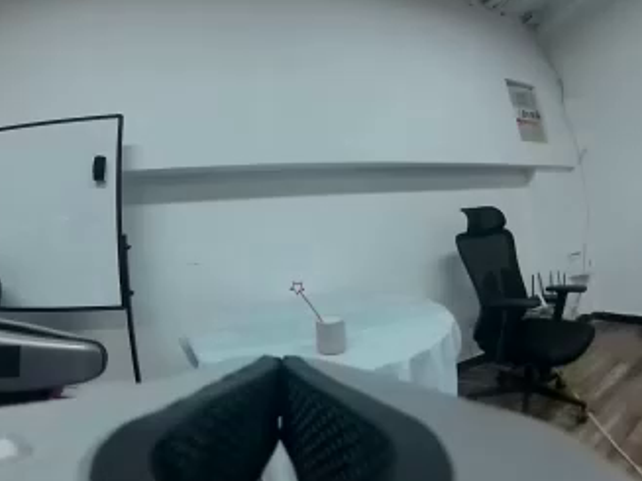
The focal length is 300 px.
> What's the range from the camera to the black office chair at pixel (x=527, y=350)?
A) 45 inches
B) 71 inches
A) 45 inches
